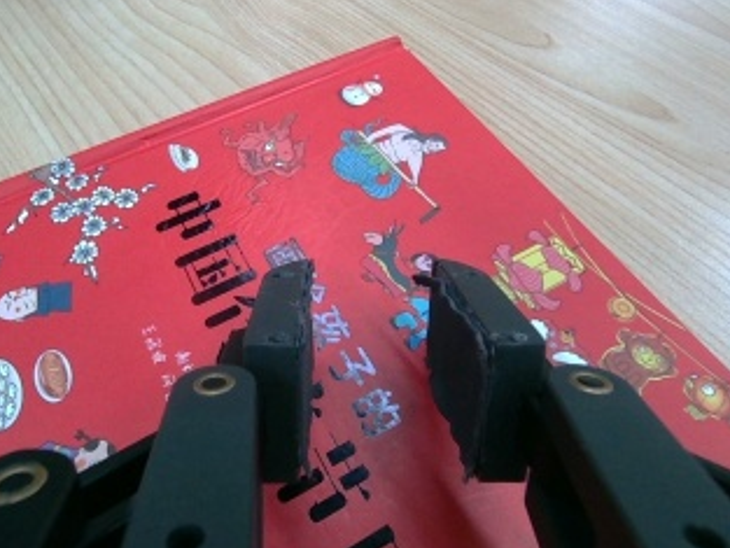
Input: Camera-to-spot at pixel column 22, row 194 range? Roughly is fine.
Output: The spot at pixel column 22, row 194 sits about 5 inches away.
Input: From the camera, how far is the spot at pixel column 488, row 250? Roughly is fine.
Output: Close to 5 inches.
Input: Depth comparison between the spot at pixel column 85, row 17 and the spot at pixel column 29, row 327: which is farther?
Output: The spot at pixel column 85, row 17.
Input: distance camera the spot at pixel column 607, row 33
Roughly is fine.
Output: Around 8 inches.
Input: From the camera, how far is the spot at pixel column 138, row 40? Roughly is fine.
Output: The camera is 8 inches from the spot at pixel column 138, row 40.
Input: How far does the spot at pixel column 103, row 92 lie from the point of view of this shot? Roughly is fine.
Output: That's 7 inches.
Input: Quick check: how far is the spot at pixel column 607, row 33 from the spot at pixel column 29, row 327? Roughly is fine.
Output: Just about 9 inches.
